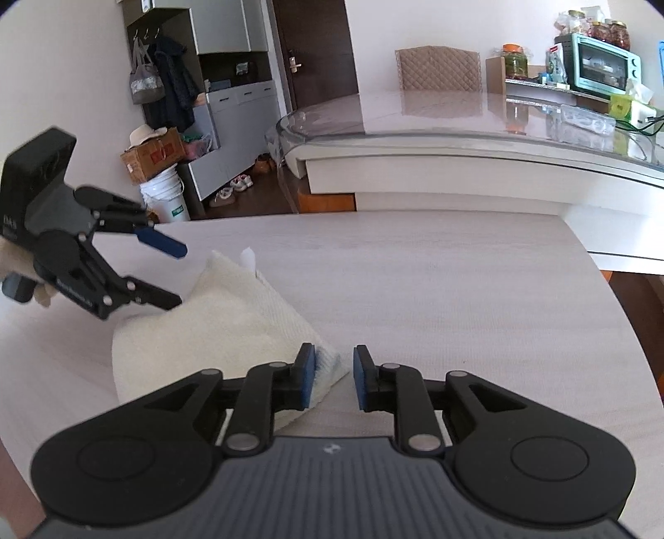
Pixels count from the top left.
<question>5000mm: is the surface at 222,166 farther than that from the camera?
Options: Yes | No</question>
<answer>No</answer>
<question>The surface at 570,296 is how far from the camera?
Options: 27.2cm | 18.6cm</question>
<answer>18.6cm</answer>
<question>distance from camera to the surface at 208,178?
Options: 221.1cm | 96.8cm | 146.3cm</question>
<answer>221.1cm</answer>
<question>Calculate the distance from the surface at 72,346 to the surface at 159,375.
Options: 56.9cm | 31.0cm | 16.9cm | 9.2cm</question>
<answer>16.9cm</answer>
